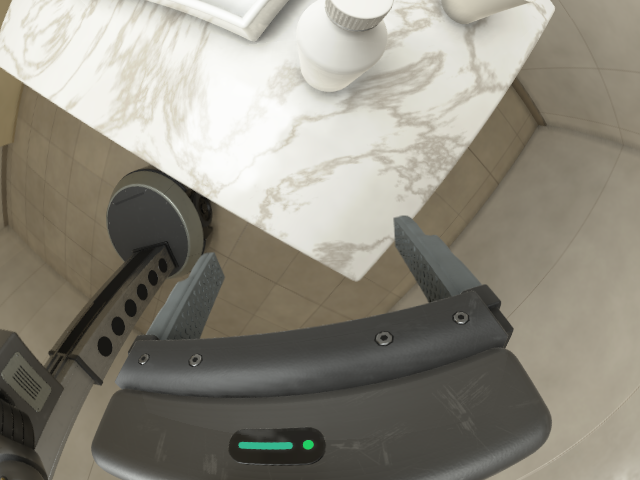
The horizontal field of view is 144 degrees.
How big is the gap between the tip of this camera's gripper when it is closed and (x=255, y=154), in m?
0.199

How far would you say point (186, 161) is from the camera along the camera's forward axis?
296 mm

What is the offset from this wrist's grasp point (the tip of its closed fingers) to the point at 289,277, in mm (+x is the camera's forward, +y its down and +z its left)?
(1226, 200, 157)

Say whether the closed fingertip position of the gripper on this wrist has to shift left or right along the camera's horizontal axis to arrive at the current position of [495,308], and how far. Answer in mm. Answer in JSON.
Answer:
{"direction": "right", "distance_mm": 68}

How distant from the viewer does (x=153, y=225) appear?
0.927 metres

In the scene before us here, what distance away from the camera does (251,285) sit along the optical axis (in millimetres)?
1394

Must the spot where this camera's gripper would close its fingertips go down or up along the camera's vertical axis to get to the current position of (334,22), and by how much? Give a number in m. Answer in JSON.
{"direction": "up", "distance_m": 0.119}

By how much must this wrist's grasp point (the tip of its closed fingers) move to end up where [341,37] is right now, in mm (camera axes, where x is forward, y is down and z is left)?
(-37, -123, -22)

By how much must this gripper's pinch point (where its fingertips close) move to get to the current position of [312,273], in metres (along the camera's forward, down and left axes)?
(1.221, 0.176, 0.031)

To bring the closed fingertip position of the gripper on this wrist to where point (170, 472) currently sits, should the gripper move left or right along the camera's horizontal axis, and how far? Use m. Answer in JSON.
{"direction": "left", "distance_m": 0.020}

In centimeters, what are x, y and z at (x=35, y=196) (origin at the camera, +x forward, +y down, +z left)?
(100.8, -32.2, 210.9)

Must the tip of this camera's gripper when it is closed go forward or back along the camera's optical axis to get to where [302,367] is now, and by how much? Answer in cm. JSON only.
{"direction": "back", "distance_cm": 9.9}

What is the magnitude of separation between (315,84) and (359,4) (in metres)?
0.164

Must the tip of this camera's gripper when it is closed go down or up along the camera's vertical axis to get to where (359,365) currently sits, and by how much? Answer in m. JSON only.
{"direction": "down", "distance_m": 0.022}

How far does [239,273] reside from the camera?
1354 mm

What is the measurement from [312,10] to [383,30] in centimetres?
4.8

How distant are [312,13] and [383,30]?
48 mm

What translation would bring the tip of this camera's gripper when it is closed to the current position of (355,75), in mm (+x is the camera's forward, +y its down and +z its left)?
(12, -130, -37)

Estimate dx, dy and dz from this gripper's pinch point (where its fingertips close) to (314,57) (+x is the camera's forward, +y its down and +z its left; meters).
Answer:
(-0.012, -0.128, -0.006)

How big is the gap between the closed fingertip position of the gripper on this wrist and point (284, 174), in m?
0.188
